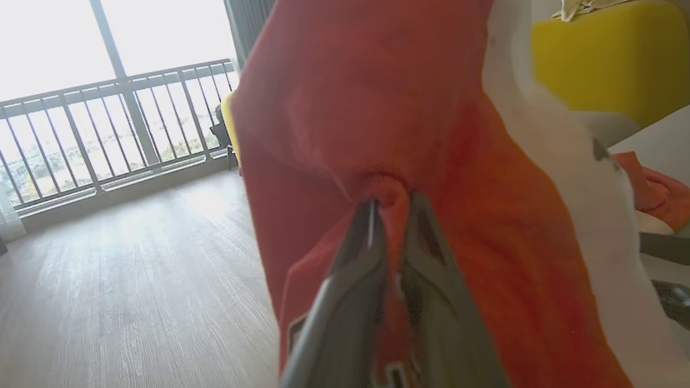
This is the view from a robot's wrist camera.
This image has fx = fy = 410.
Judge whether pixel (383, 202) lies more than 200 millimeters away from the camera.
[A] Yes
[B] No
[B]
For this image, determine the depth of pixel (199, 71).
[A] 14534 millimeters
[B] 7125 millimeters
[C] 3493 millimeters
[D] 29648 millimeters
[C]
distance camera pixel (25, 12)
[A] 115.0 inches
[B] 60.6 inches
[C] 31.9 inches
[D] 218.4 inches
[A]
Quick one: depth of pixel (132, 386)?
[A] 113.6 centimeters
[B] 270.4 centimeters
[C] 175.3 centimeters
[A]
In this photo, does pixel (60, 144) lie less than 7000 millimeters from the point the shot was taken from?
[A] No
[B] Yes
[B]
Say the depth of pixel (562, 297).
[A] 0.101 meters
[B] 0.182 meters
[A]
